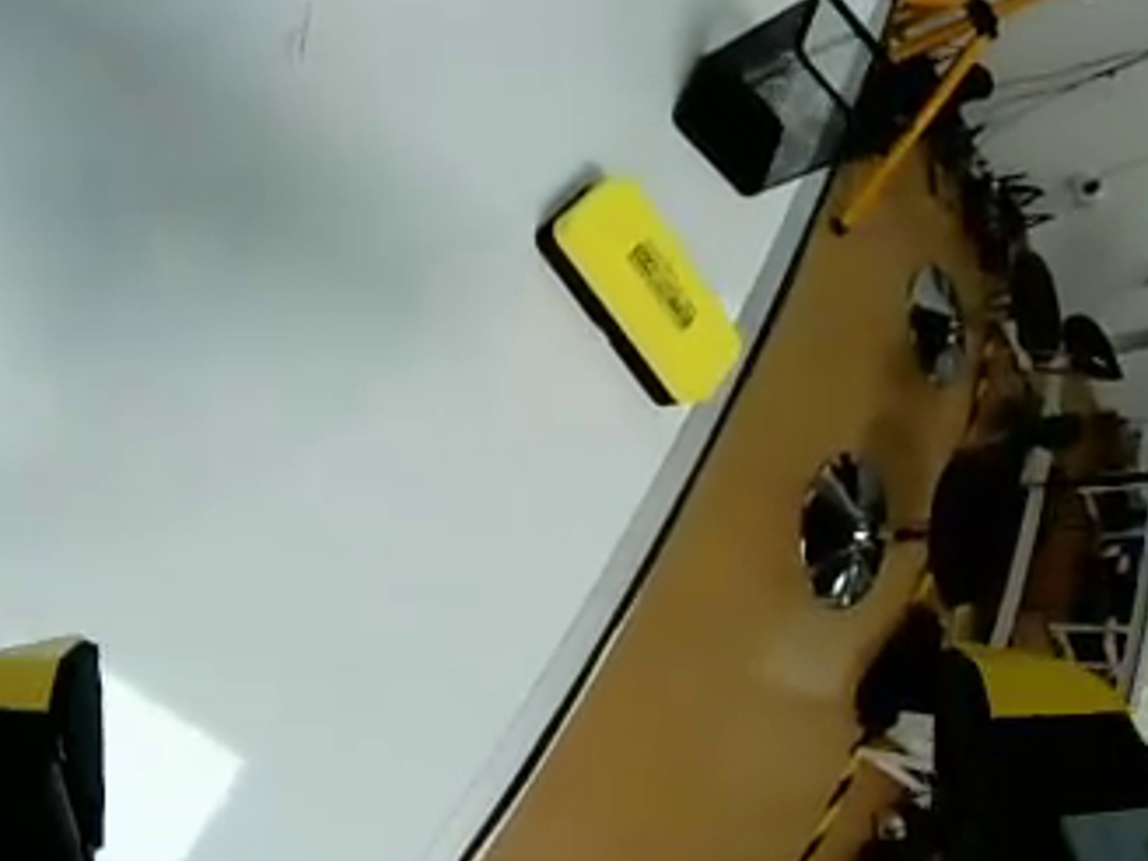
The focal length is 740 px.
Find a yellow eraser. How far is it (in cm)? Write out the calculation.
Pixel: (621, 260)
Edge pixels: (578, 201), (716, 390)
Span in pixels = √((716 − 578)² + (390 − 201)²) = 234 px
Actual span ≈ 11.1 cm
Distance = focal length × actual span ÷ span in pixels = 740 × 11.1 ÷ 234 = 35.1 cm
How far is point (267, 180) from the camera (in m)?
0.278
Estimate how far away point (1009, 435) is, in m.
1.273
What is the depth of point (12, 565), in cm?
20.4
